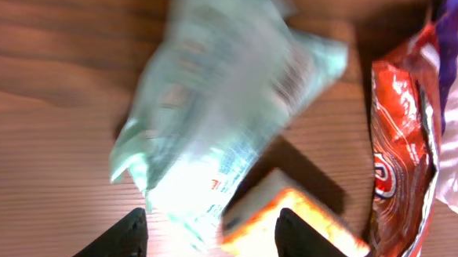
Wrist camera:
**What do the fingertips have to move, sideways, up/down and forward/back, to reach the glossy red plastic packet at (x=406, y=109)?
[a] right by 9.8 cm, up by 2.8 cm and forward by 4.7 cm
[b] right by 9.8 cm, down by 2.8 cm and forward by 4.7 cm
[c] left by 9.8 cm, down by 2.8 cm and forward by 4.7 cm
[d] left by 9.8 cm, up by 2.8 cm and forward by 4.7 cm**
[a]

